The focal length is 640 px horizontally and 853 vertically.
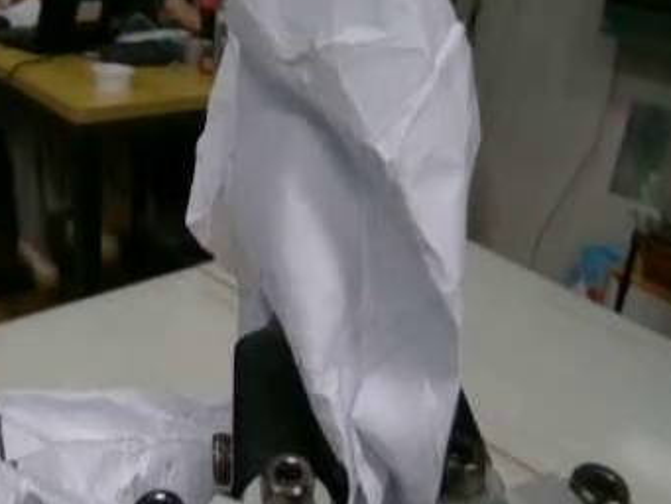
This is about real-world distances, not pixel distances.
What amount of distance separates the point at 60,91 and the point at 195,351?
40.43 inches

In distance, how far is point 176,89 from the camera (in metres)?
1.56

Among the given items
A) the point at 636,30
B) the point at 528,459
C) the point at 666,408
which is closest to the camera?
the point at 528,459

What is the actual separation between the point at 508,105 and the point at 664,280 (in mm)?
890

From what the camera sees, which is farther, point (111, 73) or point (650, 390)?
point (111, 73)

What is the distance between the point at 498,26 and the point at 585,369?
209.7cm

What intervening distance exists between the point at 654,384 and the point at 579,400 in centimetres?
9.9

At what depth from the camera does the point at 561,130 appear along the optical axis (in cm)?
248.5

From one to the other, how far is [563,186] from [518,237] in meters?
0.23

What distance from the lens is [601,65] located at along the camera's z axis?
7.778 feet

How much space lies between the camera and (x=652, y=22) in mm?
2131

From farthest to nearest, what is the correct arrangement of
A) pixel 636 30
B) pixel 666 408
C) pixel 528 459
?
pixel 636 30 > pixel 666 408 > pixel 528 459

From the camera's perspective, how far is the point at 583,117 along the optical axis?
7.975 ft

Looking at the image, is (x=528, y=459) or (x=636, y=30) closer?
(x=528, y=459)

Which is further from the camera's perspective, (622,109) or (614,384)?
(622,109)

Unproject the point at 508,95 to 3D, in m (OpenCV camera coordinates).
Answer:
(0.664, -0.452, 2.618)

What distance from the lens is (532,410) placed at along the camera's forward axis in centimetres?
61.0

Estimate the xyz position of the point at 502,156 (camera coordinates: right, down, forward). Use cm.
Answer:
(65.4, -27.9, 265.8)

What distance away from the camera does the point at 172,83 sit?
160.4 centimetres

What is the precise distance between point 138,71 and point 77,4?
282 millimetres

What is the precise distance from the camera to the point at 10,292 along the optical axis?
216.9cm

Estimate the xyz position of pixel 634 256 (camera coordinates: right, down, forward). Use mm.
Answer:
(791, 14, 1810)

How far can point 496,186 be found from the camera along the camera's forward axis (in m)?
2.68
